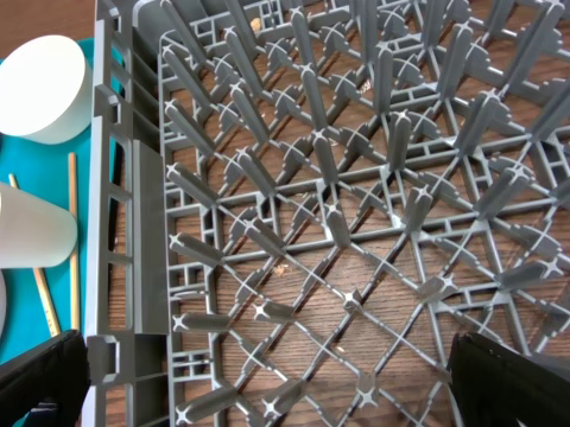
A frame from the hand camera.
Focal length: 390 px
Is the grey dish rack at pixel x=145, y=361 beyond where the jaws end up after a 100 mm advance along their pointing direction? Return a boolean.
Answer:
true
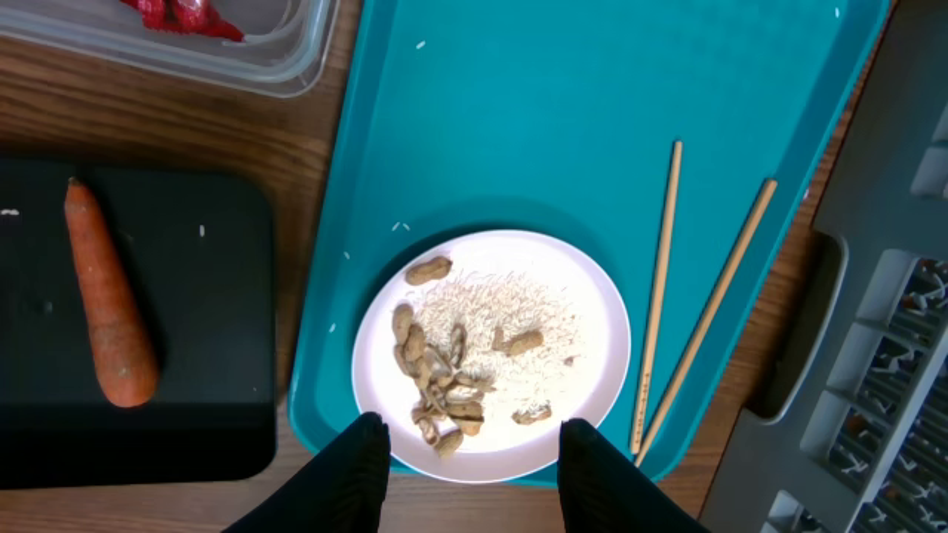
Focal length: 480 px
Is the grey dish rack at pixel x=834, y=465 beyond where the jaws end up after a 100 mm advance along their pointing direction? Return a boolean.
Answer:
true
